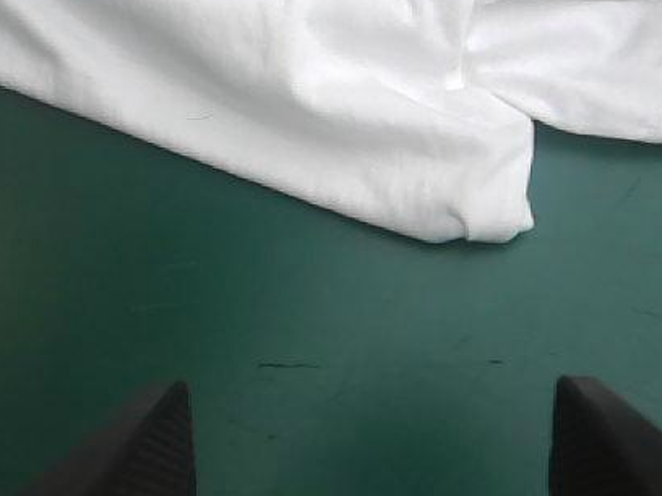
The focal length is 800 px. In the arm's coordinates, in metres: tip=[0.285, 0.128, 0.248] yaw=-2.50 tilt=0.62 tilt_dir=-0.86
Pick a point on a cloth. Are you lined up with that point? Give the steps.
Cloth: pixel (349, 41)
Spot straight below the gripper: (377, 437)
Offset right in the picture ~ -0.012 m
Offset up in the picture ~ 0.148 m
Picture right, in the arm's axes = (cos(yaw), sin(yaw)) = (cos(-2.50), sin(-2.50)) = (-0.801, -0.598)
Picture up, in the arm's axes = (-sin(yaw), cos(yaw)) = (0.598, -0.801)
Move = offset right * picture right + offset up * picture up = -0.012 * (-0.801, -0.598) + 0.148 * (0.598, -0.801) = (0.098, -0.111) m
New position = tip + move = (0.285, 0.128) + (0.098, -0.111) = (0.383, 0.017) m
Distance to move = sqrt(0.098**2 + (-0.111)**2) = 0.148 m
Lined up (within 0.02 m)? 0.148 >= 0.02, so no
